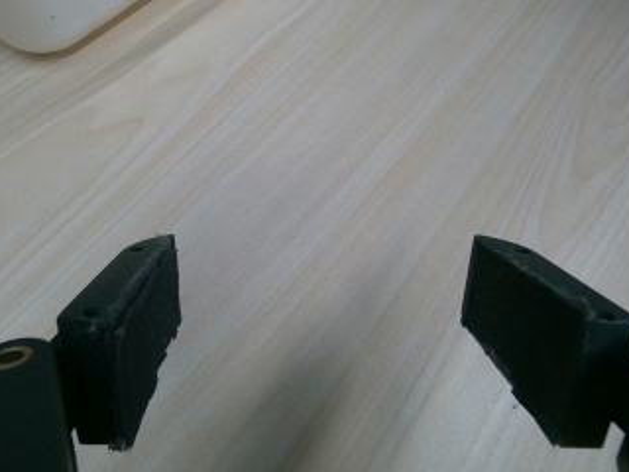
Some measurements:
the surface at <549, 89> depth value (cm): 21.5
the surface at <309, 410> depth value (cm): 13.7
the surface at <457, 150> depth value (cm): 19.1
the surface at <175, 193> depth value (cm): 16.7
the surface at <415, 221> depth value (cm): 17.3
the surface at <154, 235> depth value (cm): 15.8
